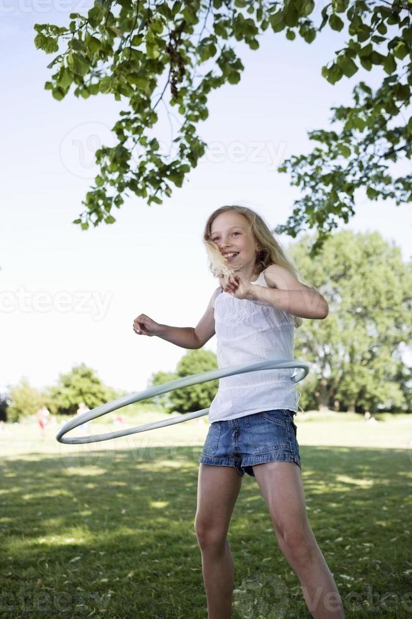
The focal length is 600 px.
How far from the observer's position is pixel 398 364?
49812mm

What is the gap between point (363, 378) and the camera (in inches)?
1916

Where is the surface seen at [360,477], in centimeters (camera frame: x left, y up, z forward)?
(-292, -318, 1127)

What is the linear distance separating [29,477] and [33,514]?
4.27 m

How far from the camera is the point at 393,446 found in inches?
776

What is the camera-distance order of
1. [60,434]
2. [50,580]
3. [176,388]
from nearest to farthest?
[176,388], [60,434], [50,580]

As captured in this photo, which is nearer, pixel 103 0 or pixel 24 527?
pixel 103 0

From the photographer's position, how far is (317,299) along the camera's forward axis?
106 inches

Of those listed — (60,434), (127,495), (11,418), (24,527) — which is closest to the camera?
(60,434)

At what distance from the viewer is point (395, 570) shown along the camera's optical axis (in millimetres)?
4758

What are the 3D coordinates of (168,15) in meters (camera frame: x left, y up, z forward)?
(0.27, 2.17, 4.41)

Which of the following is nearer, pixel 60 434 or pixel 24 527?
pixel 60 434

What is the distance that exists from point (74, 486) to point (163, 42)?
789 cm

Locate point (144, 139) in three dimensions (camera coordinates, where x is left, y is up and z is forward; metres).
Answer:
(0.58, 1.62, 5.70)

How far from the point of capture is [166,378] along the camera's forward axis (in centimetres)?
4506

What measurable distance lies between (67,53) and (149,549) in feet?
13.9

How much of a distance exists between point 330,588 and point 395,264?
52.7 meters

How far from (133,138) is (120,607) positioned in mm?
3915

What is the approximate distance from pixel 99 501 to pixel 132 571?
12.5 feet

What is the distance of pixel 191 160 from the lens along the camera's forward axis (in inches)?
222

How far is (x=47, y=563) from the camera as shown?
199 inches

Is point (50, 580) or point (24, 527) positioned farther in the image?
point (24, 527)

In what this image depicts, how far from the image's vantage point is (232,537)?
19.4ft
